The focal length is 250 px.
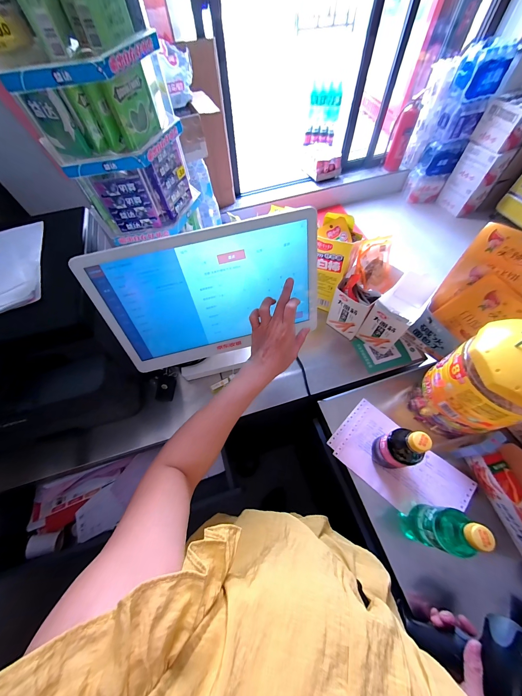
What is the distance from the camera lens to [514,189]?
1.790 metres

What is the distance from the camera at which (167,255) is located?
14.72 inches

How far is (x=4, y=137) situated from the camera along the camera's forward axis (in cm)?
68.7

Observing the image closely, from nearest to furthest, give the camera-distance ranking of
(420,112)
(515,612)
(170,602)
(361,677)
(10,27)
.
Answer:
1. (170,602)
2. (361,677)
3. (10,27)
4. (515,612)
5. (420,112)

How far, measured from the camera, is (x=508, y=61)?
1429 mm

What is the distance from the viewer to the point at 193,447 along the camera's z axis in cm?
34.8

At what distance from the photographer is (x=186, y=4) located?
119.0cm

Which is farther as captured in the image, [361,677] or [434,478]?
[434,478]

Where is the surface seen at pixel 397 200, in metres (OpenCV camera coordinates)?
(1.104, -1.190, 2.053)

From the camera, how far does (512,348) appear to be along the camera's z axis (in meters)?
0.349

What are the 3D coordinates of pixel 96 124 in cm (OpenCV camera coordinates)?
(-21.1, -28.6, 32.6)

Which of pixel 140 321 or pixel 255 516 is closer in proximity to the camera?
pixel 255 516

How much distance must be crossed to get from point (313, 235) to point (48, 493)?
2.615 ft

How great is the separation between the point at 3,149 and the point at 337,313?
0.982 m

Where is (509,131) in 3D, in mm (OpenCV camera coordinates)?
(1525, -1332, 1557)

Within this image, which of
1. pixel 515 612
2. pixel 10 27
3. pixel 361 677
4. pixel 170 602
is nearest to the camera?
pixel 170 602

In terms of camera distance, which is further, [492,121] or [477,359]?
[492,121]

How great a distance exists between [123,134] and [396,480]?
72.0cm

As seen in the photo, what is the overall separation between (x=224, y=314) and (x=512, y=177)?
2496mm

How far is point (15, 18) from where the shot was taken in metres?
0.281

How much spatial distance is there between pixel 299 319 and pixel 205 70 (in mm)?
1572

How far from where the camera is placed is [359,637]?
0.188m

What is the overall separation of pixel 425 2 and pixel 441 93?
600mm
